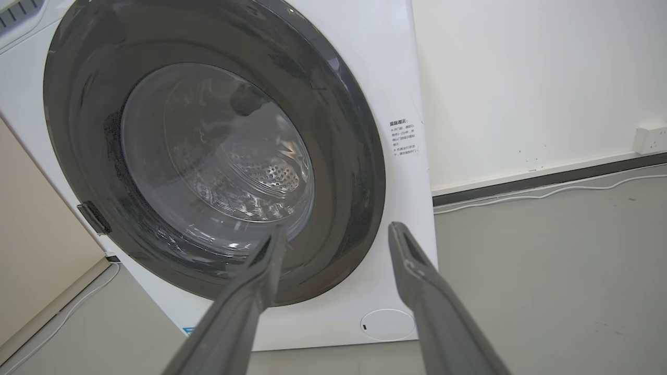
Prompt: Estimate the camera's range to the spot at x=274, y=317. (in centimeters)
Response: Roughly 54.6 centimeters.

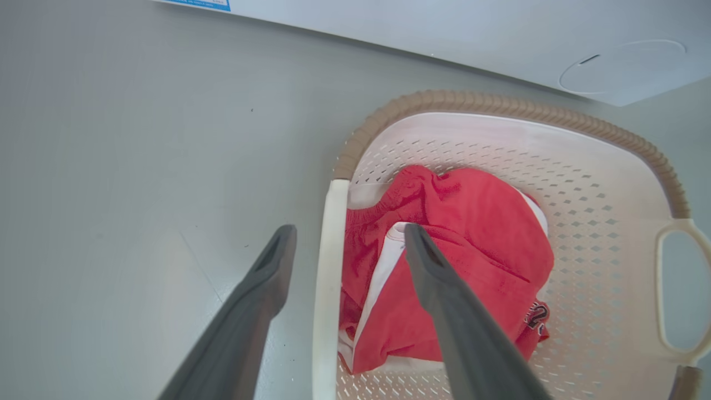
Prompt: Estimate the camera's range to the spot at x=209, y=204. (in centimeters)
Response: Roughly 25.2 centimeters.

